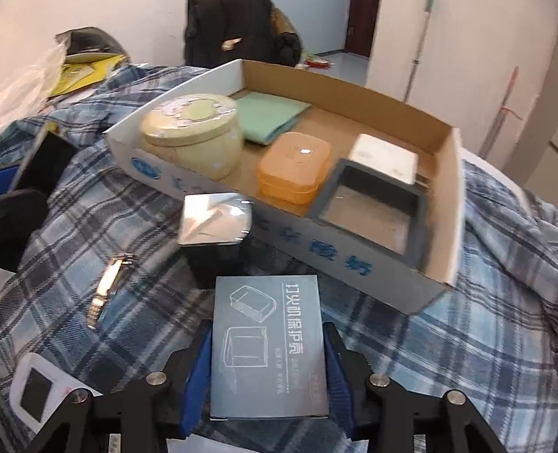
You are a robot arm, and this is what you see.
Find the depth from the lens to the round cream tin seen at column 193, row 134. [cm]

15.0 cm

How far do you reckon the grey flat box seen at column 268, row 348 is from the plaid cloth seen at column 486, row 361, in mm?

137 mm

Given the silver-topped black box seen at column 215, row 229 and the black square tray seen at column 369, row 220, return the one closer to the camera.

the silver-topped black box

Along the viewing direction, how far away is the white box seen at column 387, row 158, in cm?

18.6 cm

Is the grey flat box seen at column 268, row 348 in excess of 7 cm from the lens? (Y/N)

Y

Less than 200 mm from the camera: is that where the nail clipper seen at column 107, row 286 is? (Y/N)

Y

